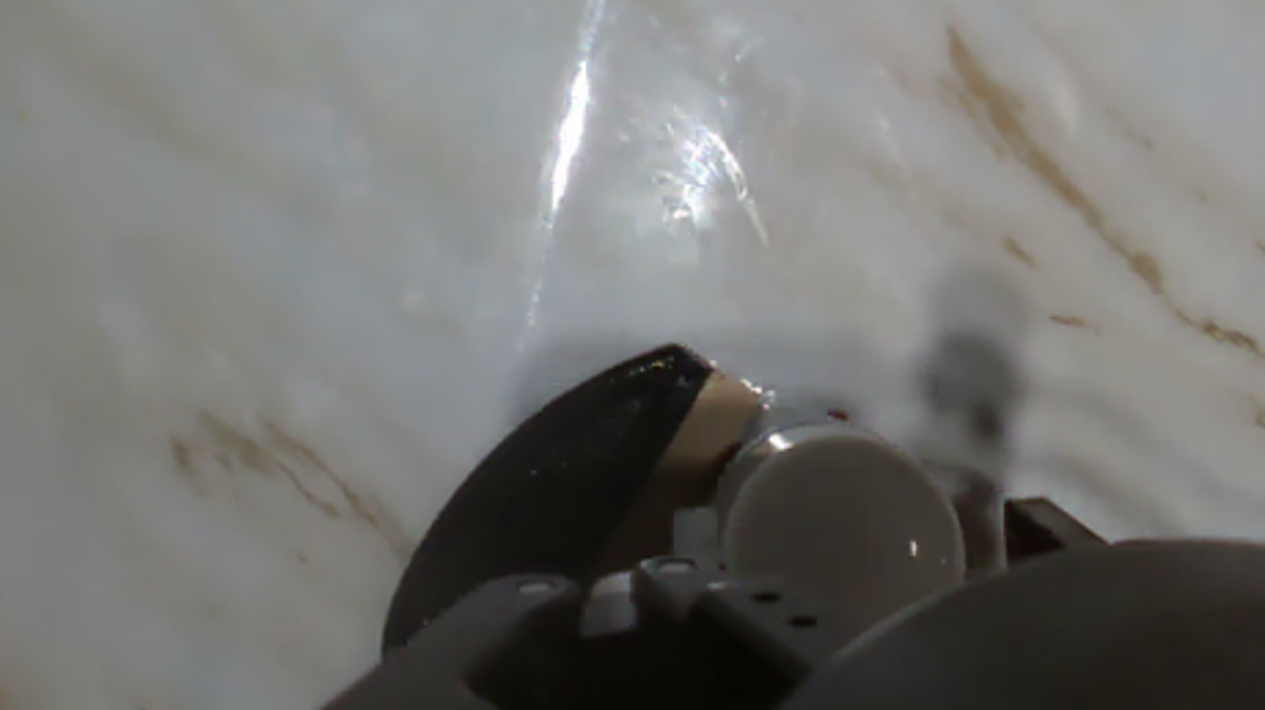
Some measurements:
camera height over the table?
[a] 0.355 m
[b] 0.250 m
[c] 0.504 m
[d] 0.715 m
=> a
